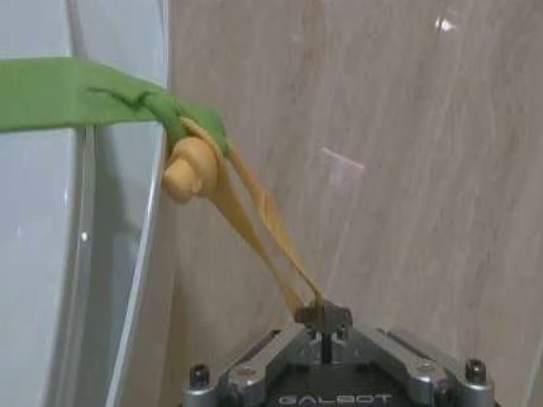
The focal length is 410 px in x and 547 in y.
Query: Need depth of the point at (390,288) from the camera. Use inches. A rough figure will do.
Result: 20 inches
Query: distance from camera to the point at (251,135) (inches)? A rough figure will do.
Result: 21 inches
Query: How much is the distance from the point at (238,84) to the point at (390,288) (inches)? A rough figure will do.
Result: 11 inches
